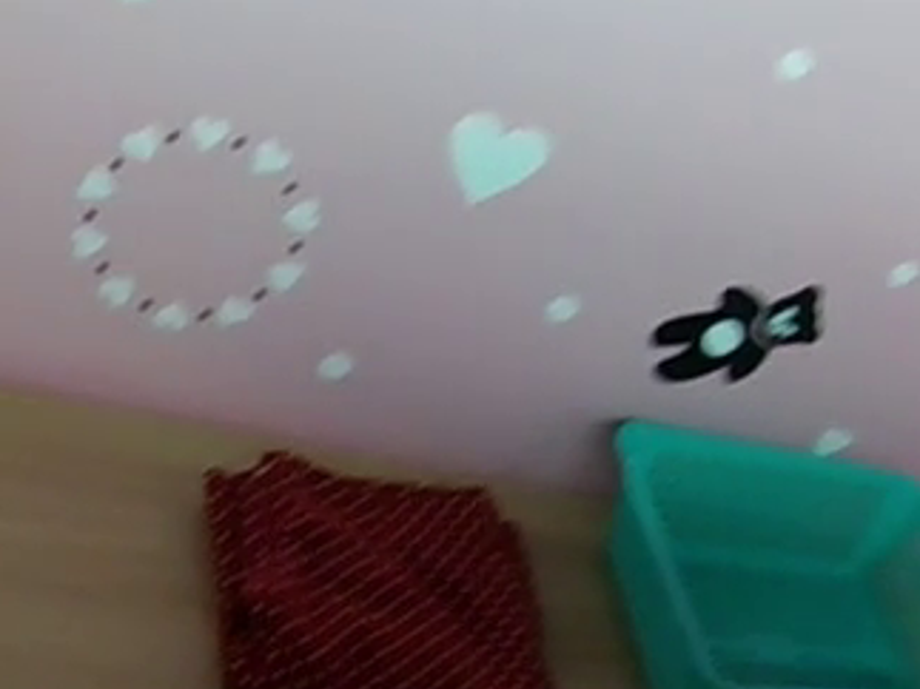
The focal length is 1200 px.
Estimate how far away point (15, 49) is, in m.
0.690
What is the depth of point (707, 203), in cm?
84.4
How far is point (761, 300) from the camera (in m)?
0.913
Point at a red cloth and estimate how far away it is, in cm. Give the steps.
Pixel: (377, 602)
Edges: (216, 572), (540, 618)
Apparent size = sqrt((540 - 216)^2 + (618 - 572)^2) = 327 px
True size ≈ 22.9 cm
Distance from the camera = focal length * true size / apparent size = 1200 * 22.9 / 327 = 84.0 cm
